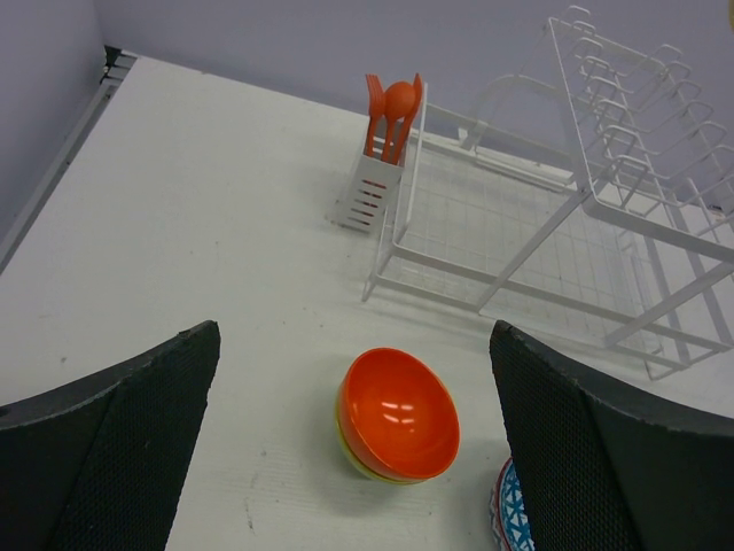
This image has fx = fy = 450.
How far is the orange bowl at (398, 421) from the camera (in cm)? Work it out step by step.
Actual size: about 11.3 cm
Edge pixels: (399, 350), (399, 480)
Size in the image = 480 - 350 = 130 px
Distance from the camera = focal length * actual size / size in the image = 450 * 11.3 / 130 = 39.1 cm
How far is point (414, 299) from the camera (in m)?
0.532
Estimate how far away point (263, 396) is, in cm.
41.6
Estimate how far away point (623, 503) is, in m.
0.068
